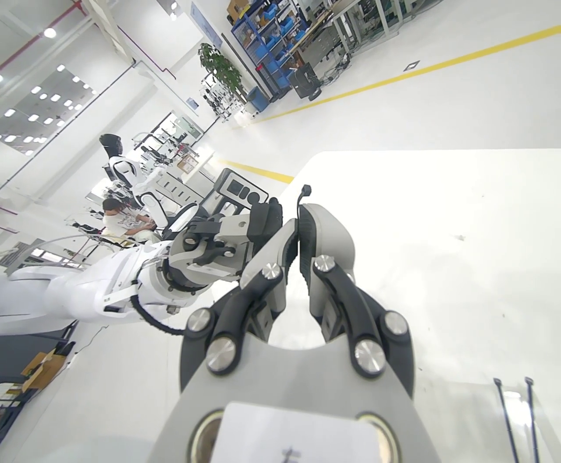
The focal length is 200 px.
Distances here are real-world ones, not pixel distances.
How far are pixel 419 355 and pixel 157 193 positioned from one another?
3.23 meters

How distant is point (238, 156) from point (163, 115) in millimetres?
3225

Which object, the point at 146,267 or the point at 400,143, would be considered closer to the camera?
the point at 146,267

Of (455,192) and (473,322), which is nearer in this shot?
(473,322)

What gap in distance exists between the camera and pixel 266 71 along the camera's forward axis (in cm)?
415.6

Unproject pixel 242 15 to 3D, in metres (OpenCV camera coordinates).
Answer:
(-0.993, -3.610, 3.506)

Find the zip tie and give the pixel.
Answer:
[305,189]

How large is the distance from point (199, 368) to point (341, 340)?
4.2cm

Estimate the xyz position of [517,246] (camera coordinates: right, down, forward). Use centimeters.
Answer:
(27.6, 3.7, 24.5)

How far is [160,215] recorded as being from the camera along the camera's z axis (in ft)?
8.68

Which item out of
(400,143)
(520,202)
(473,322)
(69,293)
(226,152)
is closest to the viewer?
(473,322)

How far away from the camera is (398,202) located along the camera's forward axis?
0.39m

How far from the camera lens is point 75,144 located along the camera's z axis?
4.61m

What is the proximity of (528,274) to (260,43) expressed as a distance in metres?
5.03

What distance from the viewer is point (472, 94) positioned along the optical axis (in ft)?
4.33

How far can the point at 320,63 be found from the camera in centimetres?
371.2

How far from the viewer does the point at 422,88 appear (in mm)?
1675

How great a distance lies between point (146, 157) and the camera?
4.70 metres
